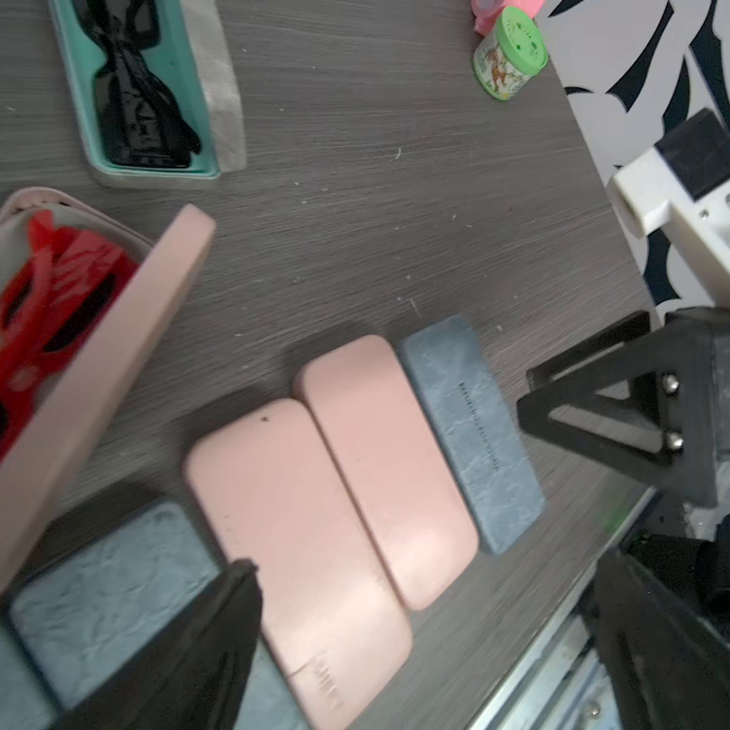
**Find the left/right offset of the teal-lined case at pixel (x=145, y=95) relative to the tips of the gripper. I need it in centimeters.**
17.1 centimeters left

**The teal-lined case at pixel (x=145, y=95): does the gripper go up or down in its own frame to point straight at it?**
up

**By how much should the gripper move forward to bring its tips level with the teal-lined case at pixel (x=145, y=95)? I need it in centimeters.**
23.0 centimeters

